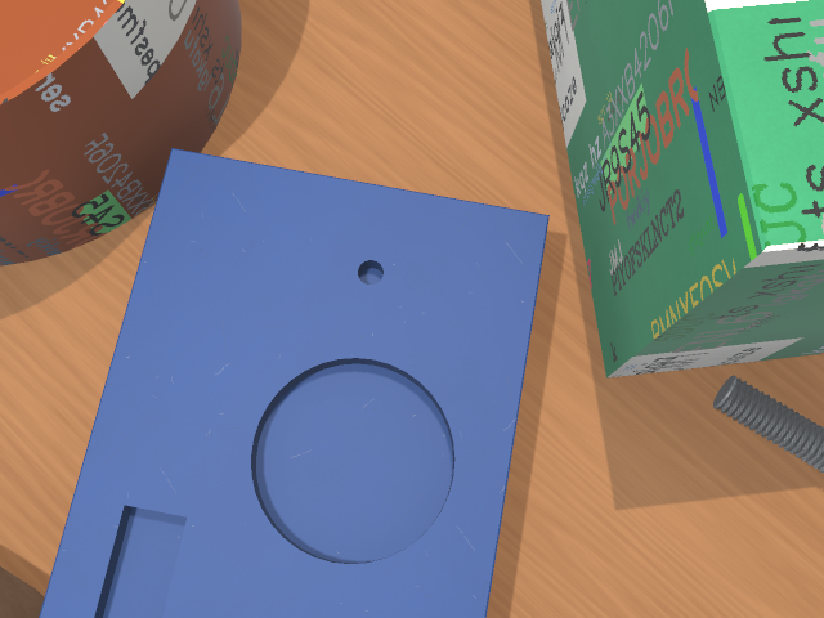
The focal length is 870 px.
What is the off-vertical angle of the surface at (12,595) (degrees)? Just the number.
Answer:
0
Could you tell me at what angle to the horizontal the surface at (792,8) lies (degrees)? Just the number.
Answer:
0
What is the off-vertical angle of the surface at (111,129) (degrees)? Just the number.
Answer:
1
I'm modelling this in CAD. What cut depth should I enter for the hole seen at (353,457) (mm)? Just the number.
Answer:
8
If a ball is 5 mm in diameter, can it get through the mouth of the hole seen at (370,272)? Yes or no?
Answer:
Yes.
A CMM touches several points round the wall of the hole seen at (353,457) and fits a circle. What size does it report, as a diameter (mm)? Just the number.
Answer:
54
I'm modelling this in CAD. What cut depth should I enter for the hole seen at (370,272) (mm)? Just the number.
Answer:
7
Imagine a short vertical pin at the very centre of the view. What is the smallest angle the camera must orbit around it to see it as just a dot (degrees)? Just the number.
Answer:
15
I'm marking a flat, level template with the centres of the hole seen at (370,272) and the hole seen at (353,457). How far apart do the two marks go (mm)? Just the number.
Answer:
52
